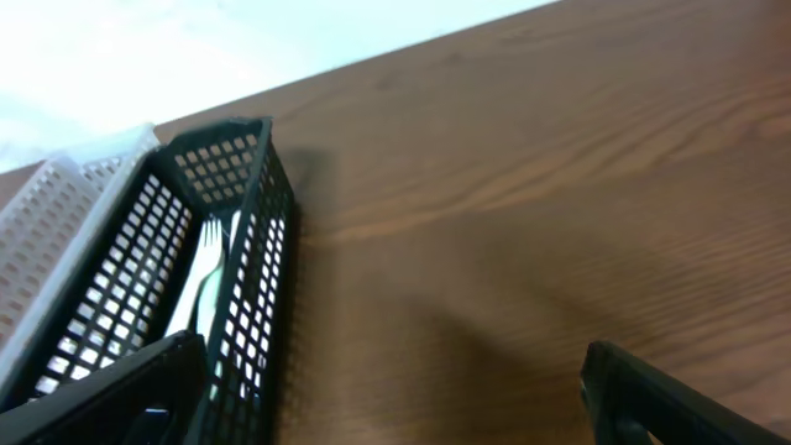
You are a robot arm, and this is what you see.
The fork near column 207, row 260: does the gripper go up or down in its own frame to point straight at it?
To aim directly at the fork near column 207, row 260, the end effector must shift, in its own frame, down.

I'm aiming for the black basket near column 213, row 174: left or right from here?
Left, I think.

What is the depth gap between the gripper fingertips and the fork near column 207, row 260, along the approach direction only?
I'd say 22.6 cm.

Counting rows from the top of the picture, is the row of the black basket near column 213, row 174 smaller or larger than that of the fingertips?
The row number is smaller for the black basket near column 213, row 174.

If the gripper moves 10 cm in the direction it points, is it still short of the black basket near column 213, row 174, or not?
yes

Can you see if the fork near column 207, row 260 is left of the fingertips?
yes

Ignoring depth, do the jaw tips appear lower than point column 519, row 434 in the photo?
No.

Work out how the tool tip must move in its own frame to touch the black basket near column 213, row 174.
It's 17.1 cm to the left, 4.6 cm down and 28.9 cm forward.

